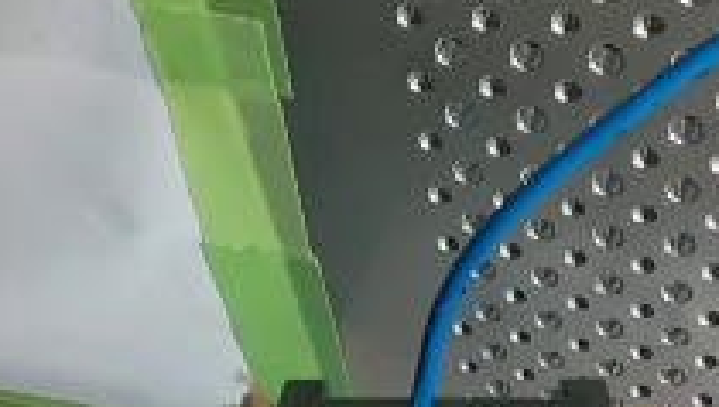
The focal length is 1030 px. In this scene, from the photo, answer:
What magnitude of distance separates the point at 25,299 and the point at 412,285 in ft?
0.595

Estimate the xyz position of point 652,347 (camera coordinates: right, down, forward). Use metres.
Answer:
(0.094, 0.046, 0.322)

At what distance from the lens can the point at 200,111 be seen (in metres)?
0.318

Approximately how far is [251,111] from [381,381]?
0.411 ft

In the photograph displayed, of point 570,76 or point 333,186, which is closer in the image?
point 570,76

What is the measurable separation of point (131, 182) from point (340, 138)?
0.087 metres

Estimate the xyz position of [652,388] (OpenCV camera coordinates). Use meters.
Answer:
(0.098, 0.062, 0.336)

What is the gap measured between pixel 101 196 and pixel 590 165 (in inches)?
6.89

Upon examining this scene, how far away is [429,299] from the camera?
13.50 inches

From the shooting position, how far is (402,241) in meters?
0.328

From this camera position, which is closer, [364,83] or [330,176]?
[364,83]

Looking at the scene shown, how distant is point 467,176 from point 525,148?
2.3cm

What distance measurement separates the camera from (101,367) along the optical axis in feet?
1.479

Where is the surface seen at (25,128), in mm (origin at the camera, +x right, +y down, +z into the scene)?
(-111, -25, 358)

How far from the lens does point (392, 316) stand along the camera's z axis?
356 millimetres

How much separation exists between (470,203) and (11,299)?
0.736 ft

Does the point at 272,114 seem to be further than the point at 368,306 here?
No

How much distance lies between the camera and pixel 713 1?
23.8 centimetres

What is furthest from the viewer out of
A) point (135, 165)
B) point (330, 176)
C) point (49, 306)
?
point (49, 306)

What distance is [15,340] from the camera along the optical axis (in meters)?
0.460

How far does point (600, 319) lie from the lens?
321 mm

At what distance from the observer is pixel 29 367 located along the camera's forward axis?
474mm

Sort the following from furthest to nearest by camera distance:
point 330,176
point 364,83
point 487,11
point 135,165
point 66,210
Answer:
point 66,210 > point 135,165 > point 330,176 > point 364,83 > point 487,11
